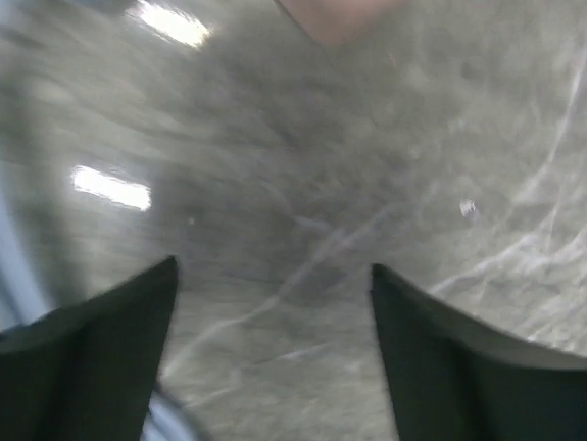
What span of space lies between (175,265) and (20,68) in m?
0.084

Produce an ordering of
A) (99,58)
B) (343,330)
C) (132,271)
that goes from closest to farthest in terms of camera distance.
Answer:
(99,58) → (132,271) → (343,330)

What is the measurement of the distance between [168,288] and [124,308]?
38mm

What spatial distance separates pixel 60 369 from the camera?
0.241 ft

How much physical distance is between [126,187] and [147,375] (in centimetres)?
7.0

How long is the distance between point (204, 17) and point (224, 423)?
18.1 centimetres

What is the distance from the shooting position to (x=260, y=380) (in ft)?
0.625

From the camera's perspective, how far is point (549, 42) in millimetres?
151

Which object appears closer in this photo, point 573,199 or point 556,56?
point 556,56

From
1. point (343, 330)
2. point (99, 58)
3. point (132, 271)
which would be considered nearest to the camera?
point (99, 58)

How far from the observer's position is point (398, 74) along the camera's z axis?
0.148 metres

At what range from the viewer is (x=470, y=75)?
0.152m

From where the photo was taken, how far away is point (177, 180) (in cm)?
15.2

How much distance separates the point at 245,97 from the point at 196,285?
80mm

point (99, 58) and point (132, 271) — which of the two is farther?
point (132, 271)

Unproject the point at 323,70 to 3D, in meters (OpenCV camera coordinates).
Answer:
(0.011, -0.054, 0.145)

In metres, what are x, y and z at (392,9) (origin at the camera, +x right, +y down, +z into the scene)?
(0.035, -0.074, 0.140)

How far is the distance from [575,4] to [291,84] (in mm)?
109

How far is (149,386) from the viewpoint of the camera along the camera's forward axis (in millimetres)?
121

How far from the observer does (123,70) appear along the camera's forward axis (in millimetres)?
137

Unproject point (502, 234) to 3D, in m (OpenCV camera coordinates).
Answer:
(0.093, 0.006, 0.178)

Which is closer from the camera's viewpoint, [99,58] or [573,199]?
[99,58]

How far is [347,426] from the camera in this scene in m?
0.208
